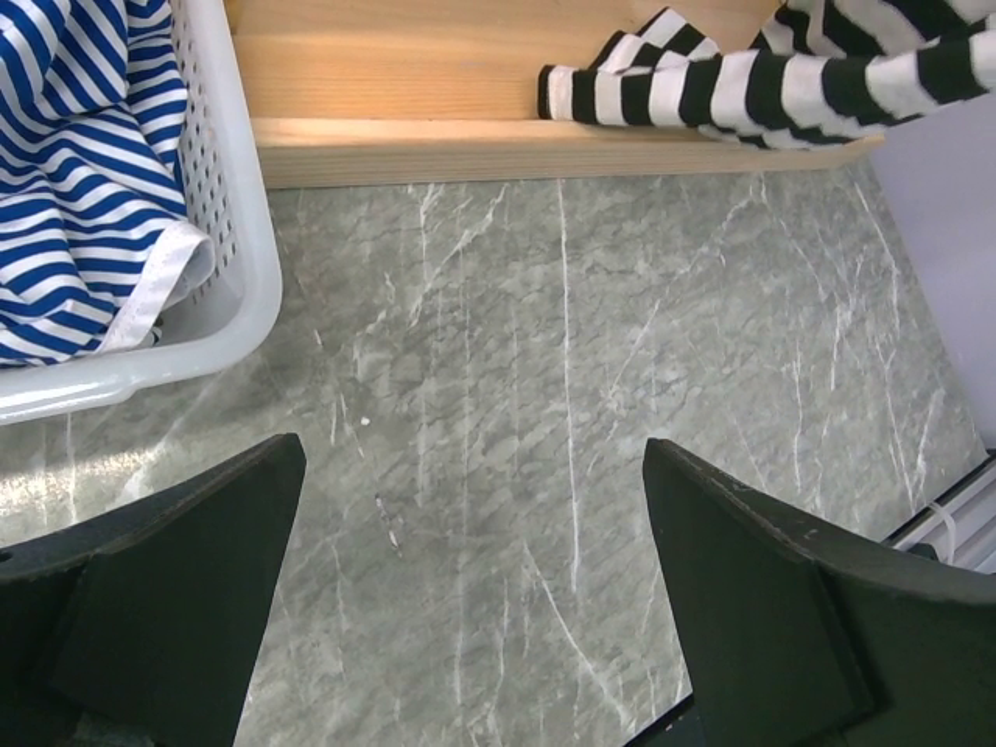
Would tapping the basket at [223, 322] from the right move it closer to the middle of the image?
No.
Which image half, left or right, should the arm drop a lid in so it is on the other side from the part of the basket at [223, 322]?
Right.
